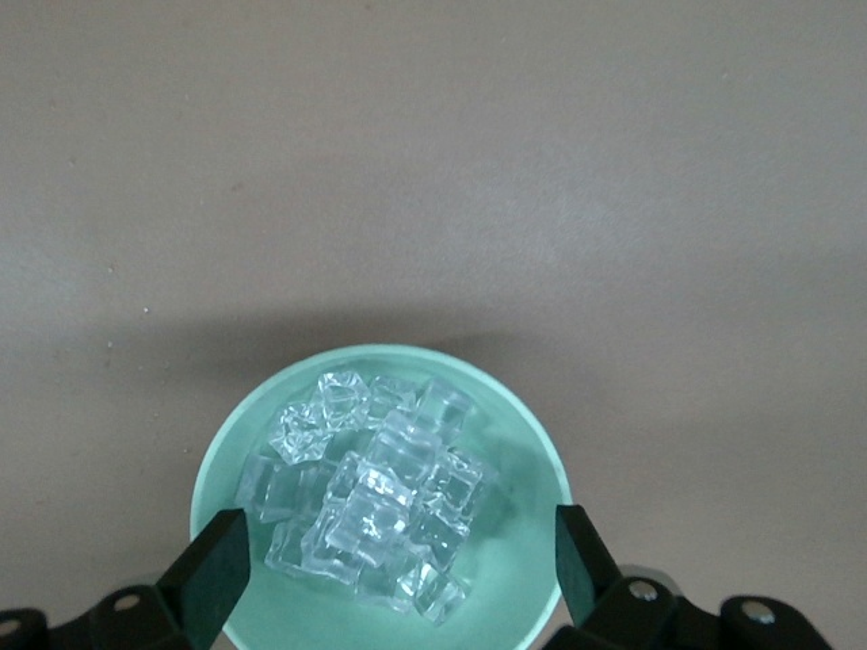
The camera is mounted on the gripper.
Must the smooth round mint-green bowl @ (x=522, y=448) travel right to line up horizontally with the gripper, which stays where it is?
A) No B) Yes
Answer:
A)
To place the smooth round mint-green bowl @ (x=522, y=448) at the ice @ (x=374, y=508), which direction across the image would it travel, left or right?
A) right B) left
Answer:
B)
